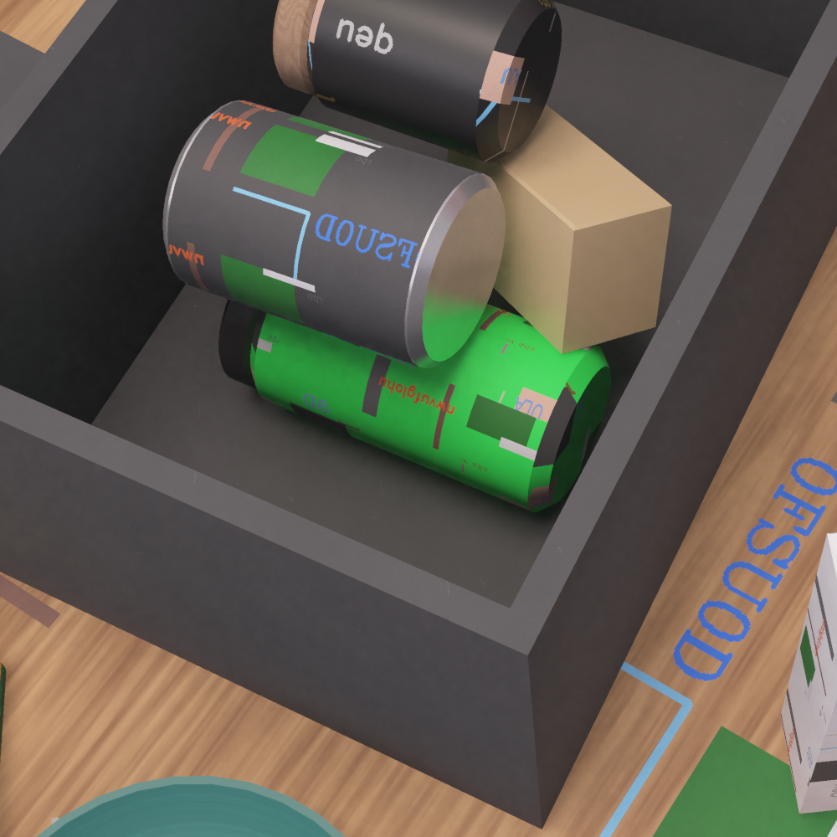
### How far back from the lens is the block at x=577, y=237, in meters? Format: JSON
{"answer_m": 0.654}

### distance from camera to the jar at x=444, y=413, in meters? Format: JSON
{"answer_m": 0.687}

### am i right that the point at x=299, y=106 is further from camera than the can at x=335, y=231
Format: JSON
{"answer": true}

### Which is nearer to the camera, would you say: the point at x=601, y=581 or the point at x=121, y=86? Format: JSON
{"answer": "point at x=601, y=581"}

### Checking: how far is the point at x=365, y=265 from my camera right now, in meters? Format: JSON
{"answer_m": 0.628}

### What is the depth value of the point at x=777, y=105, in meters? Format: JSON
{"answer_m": 0.612}

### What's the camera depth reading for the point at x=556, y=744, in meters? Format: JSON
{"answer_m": 0.624}

